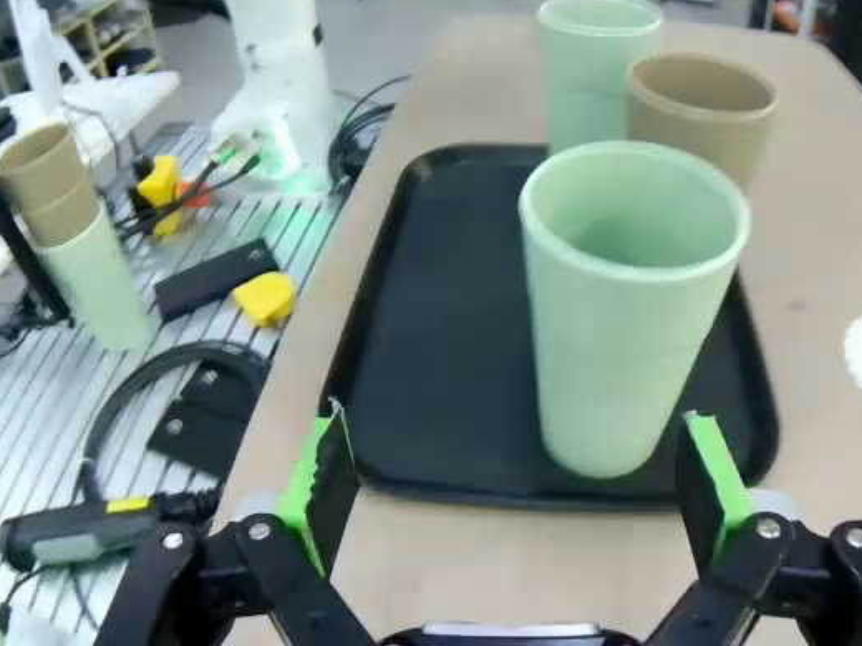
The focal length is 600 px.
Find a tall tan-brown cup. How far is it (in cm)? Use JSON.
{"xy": [675, 116], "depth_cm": 28.6}
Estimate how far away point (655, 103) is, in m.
0.291
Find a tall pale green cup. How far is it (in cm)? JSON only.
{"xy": [635, 227], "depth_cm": 26.8}
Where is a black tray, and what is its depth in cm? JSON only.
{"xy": [431, 371], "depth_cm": 35.9}
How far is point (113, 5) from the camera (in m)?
2.497
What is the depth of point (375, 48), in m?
2.946
